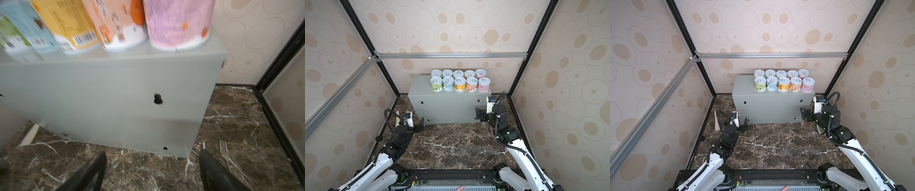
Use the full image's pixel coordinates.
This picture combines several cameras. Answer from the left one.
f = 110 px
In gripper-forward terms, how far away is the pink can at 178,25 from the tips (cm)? That'd be 5.3cm.
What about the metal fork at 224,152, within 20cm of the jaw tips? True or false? false
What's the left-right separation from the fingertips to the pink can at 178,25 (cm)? 2.5cm right, roughly.
